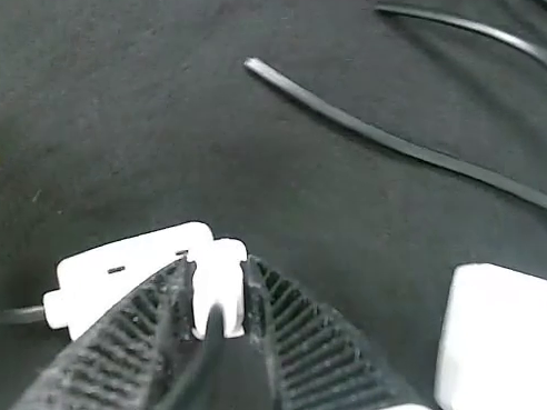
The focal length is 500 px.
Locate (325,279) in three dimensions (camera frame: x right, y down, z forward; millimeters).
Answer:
(18, 26, 178)

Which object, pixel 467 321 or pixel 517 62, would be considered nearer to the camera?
pixel 467 321

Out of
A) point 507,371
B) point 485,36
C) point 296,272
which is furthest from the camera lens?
point 485,36

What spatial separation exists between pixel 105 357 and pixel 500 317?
0.399 ft

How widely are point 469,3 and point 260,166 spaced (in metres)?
0.10

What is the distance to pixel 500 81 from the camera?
19.5 cm

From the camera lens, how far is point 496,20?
7.89 inches

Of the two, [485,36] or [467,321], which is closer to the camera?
[467,321]

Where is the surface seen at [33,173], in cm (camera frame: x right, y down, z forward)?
(-8.7, -1.1, 18.1)

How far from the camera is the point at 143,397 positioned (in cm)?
8.4

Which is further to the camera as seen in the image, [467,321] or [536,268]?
[536,268]

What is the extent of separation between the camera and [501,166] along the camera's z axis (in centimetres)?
18.9

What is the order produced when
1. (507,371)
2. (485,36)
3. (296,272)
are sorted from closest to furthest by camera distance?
(507,371), (296,272), (485,36)

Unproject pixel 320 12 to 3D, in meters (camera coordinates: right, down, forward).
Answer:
(0.018, -0.075, 0.198)

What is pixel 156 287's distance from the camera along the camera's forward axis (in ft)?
0.38

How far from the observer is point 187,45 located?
0.633 feet

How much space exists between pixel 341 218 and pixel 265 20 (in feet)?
0.27

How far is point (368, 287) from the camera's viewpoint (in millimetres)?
178

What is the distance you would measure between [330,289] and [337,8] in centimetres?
10.8

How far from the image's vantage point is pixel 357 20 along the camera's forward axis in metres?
0.20

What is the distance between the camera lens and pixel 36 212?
17.8cm

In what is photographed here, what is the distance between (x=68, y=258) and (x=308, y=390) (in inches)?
4.66

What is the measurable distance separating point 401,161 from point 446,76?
39 mm
